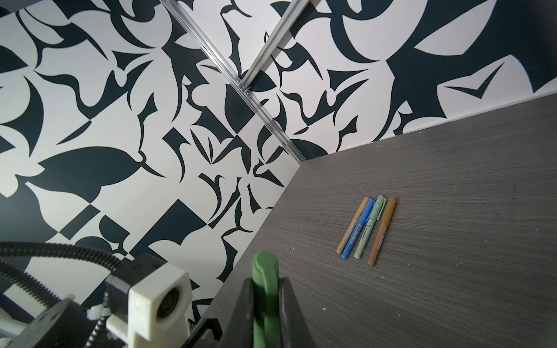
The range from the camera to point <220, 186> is 761 mm.
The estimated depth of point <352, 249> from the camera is 387 mm.
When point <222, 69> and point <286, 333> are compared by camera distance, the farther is point <222, 69>.
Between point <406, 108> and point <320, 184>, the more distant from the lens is point <320, 184>.
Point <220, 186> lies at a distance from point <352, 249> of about 522 mm.
